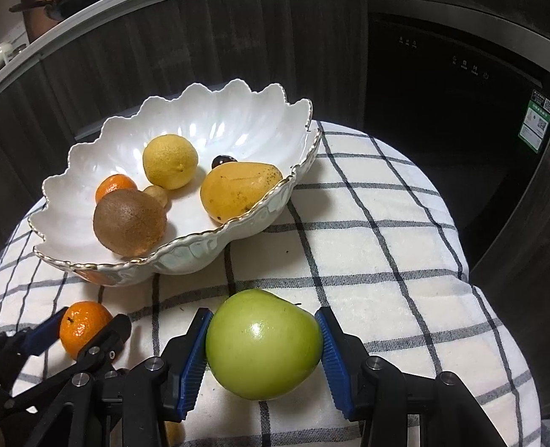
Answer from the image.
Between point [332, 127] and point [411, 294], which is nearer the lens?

Point [411, 294].

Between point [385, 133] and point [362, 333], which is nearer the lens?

Point [362, 333].

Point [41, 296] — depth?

~18.1 cm.

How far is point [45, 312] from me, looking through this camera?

~16.8 cm.

